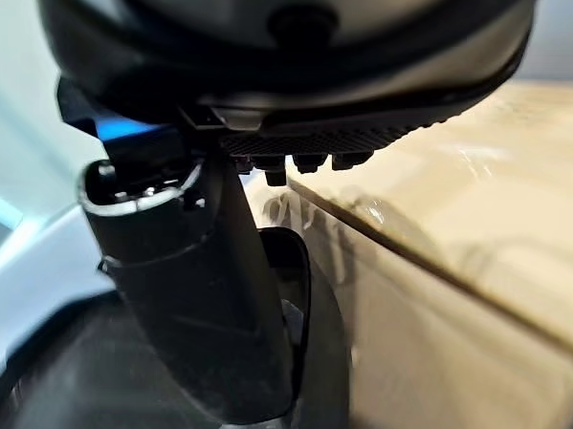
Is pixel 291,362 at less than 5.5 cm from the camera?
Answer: No.
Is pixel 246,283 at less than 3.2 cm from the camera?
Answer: No.
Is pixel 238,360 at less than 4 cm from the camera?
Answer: No.
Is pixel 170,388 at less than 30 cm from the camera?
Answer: Yes.
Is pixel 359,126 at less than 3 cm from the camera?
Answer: No.
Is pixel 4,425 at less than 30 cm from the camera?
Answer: Yes.
